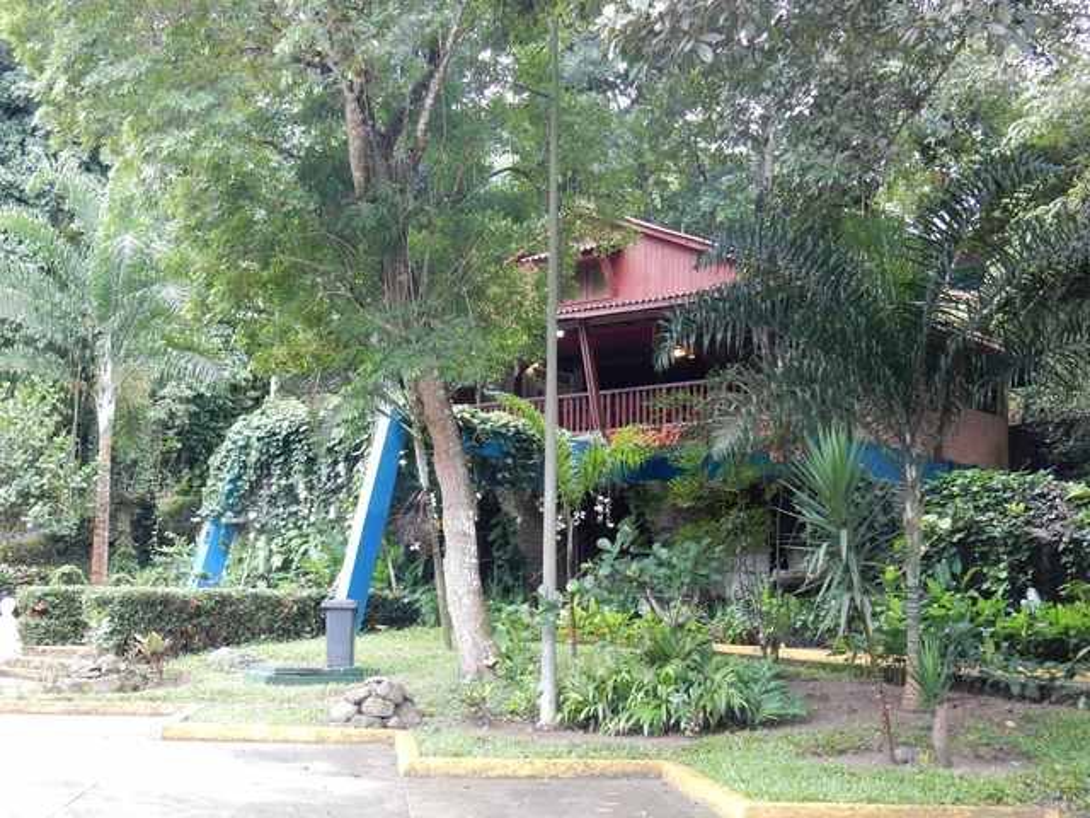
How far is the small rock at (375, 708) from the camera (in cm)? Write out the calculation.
Endpoints: (360, 704), (395, 710)
Actual size ≈ 31.9 cm
Size in the image = √((395 − 360)² + (710 − 704)²) = 36 px
Focal length ≈ 1120 px
Depth = focal length × actual size / size in the image = 1120 × 31.9 / 36 = 992.4 cm
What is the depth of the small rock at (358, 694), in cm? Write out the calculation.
Endpoints: (345, 701), (369, 687)
Actual size ≈ 25.4 cm
Size in the image = √((369 − 345)² + (701 − 687)²) = 28 px
Depth = focal length × actual size / size in the image = 1120 × 25.4 / 28 = 1016.0 cm
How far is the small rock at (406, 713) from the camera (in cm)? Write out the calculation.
Endpoints: (386, 720), (422, 720)
Actual size ≈ 32.2 cm
Size in the image = 422 − 386 = 36 px
Depth = focal length × actual size / size in the image = 1120 × 32.2 / 36 = 1001.8 cm
